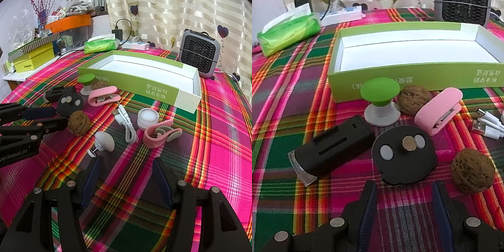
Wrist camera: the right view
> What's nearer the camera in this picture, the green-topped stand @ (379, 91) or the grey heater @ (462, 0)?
The green-topped stand.
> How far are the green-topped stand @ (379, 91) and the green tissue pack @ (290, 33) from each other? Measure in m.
Roughly 0.31 meters.
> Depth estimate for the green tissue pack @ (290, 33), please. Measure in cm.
Roughly 33 centimeters.
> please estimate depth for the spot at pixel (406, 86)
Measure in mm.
Roughly 186 millimeters.
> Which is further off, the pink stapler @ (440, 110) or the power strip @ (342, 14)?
The power strip.
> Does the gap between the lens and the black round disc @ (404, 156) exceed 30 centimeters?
No.
